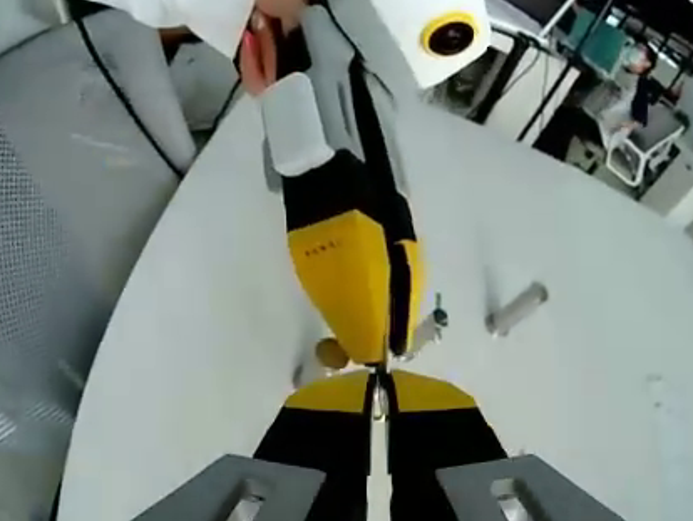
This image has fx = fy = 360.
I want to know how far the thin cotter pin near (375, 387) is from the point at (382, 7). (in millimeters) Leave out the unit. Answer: 138
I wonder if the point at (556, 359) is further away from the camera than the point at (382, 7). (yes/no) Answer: yes
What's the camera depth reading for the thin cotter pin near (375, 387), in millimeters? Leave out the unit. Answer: 108
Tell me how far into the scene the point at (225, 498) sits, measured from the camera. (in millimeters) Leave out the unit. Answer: 51
